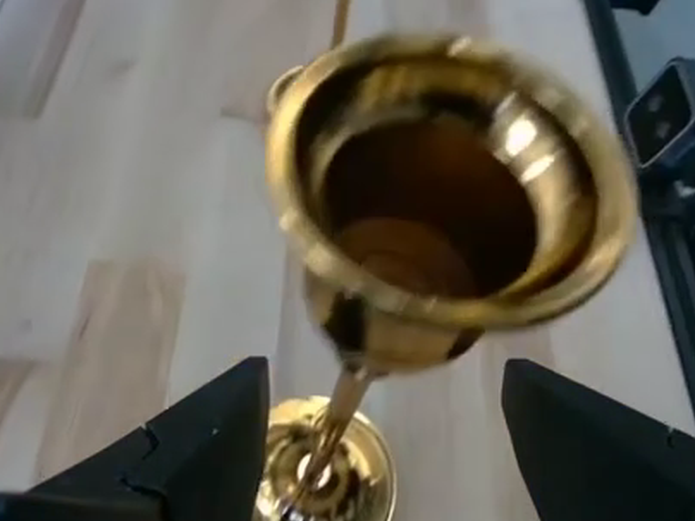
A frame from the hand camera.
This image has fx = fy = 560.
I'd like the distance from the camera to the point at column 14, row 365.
21.3 cm

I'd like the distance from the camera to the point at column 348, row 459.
21.0 cm

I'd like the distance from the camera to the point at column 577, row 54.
38.9 cm

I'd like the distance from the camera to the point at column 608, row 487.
7.2 cm

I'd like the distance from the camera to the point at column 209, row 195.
27.2 cm

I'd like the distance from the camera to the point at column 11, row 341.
21.8 cm

